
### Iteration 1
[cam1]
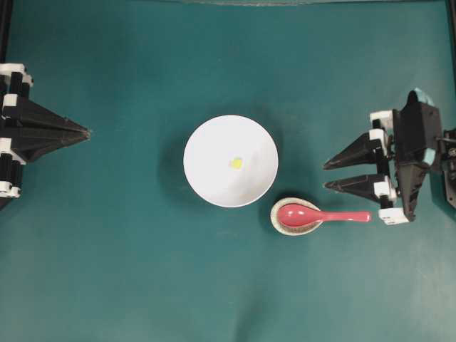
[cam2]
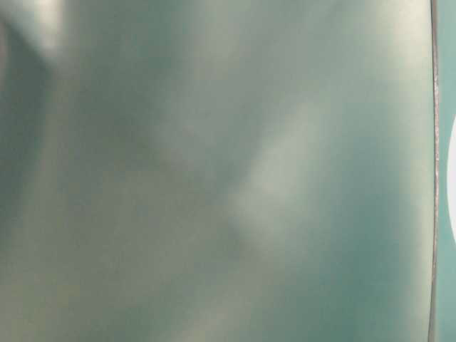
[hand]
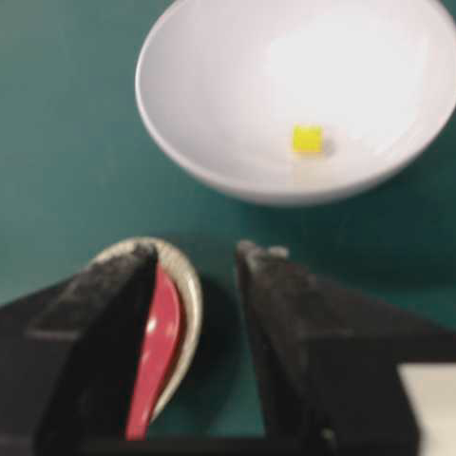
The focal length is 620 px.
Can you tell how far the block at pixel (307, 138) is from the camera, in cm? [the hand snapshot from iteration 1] Roughly 32.8 centimetres.

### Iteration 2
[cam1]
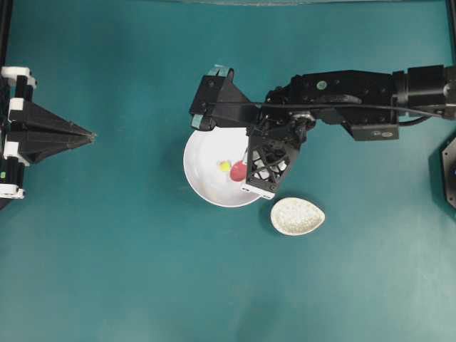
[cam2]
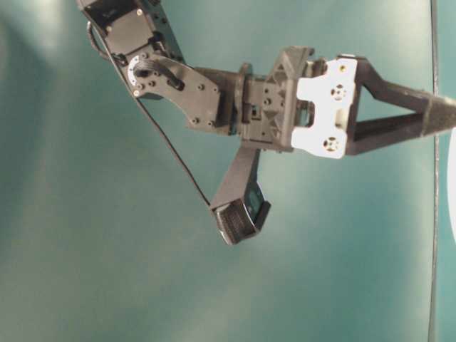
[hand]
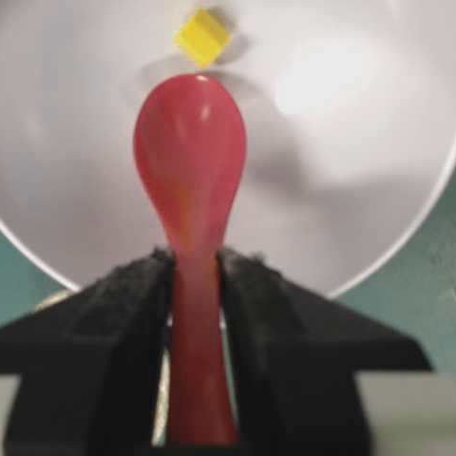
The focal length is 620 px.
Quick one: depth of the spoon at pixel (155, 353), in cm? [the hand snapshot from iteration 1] 28.2 centimetres from the camera.
